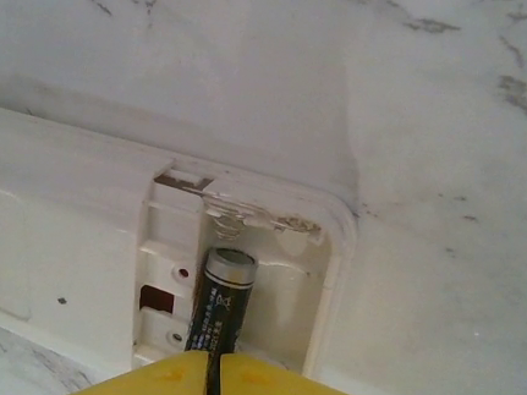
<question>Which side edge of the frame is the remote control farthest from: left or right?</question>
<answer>right</answer>
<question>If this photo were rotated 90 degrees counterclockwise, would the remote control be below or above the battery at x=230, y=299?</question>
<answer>below</answer>
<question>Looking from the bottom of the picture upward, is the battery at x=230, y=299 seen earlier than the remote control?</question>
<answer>yes</answer>
